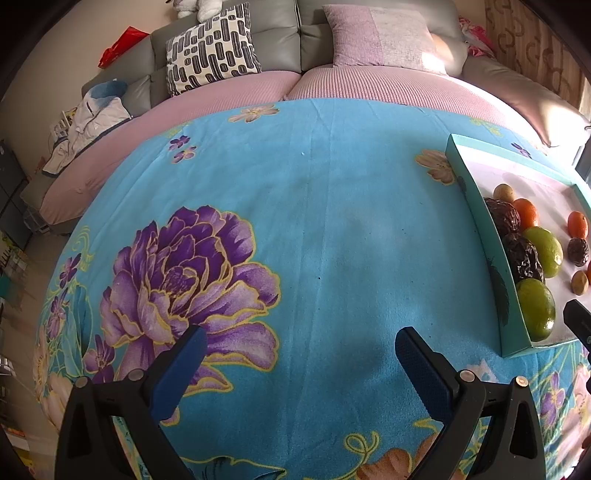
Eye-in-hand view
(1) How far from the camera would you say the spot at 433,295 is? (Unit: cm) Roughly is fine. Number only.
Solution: 13
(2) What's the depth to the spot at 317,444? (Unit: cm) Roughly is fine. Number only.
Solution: 9
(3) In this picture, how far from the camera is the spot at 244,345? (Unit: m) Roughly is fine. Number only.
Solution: 0.13
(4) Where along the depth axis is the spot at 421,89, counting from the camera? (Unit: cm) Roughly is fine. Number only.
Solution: 34
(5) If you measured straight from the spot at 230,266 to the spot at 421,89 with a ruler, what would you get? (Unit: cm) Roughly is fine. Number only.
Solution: 54
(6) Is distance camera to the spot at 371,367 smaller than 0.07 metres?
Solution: nope
